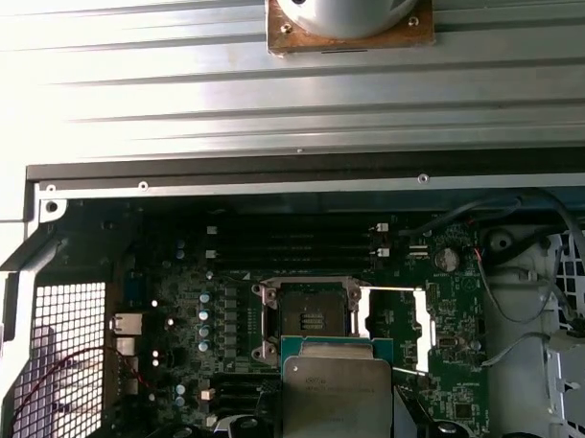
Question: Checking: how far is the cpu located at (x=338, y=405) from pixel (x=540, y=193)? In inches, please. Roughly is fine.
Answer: I'd say 7 in.

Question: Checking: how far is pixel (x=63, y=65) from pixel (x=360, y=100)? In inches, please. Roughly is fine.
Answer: I'd say 12 in.

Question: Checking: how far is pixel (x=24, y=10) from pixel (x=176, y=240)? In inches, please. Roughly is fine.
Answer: I'd say 12 in.

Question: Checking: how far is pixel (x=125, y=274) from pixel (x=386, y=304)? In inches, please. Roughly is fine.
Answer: I'd say 9 in.

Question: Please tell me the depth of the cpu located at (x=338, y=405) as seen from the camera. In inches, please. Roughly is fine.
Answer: 6 in from the camera.

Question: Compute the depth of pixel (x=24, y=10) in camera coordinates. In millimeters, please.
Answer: Looks like 392 mm.

